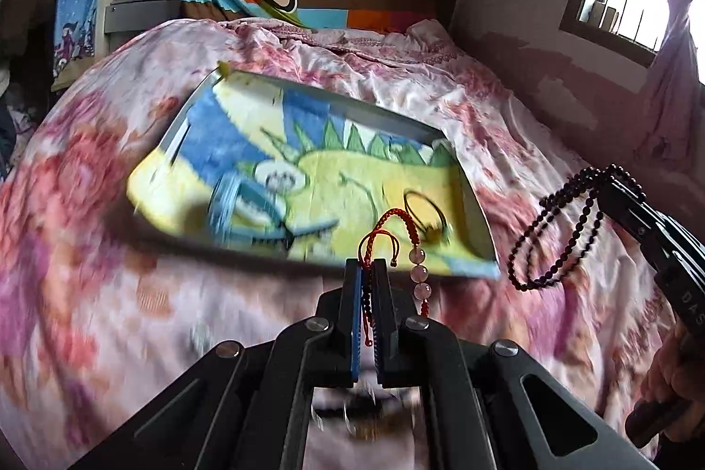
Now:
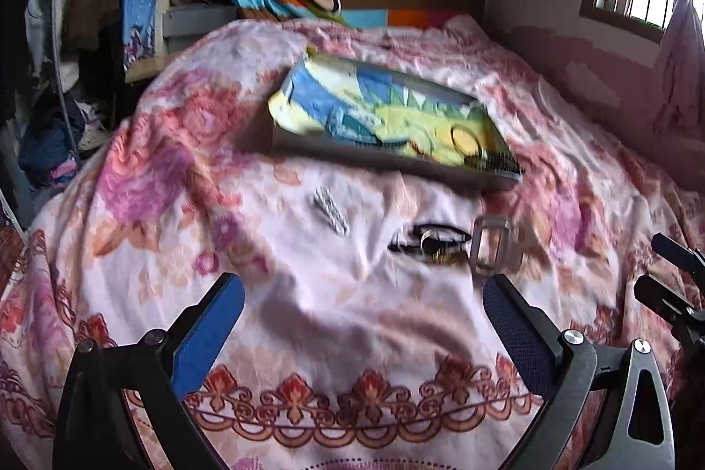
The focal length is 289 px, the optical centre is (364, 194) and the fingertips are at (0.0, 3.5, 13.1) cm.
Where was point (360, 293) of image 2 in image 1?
out of view
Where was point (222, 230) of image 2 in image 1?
[77, 402]
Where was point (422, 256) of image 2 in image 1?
[345, 427]
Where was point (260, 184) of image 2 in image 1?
[118, 317]
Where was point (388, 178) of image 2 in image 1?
[302, 292]
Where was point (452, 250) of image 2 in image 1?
[389, 410]
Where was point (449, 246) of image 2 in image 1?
[386, 403]
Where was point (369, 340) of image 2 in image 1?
out of view
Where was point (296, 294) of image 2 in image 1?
out of view
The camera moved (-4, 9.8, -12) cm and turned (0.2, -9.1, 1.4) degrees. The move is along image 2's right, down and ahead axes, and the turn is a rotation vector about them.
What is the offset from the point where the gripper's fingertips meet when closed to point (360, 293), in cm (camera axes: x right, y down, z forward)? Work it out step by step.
In image 1: out of view, so can't triangulate
Depth by eye ≈ 21.9 cm
Right of the camera ≈ -0.3 cm
Down from the camera ≈ 7.8 cm
From the fingertips = (right, down, depth) - fingertips = (-0.3, 7.8, 21.9) - (0.0, 3.5, 13.1) = (-0.3, 4.3, 8.8) cm
Is that point where the fingertips would close? no
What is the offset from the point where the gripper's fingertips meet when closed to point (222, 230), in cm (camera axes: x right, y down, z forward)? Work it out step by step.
In image 1: (77, 402)
Lens distortion: too large to triangulate
Depth by eye ≈ 21.1 cm
Right of the camera ≈ -11.4 cm
Down from the camera ≈ 2.9 cm
From the fingertips = (right, down, depth) - fingertips = (-11.4, 2.9, 21.1) - (0.0, 3.5, 13.1) = (-11.4, -0.6, 8.0) cm
Is that point where the fingertips would close? no
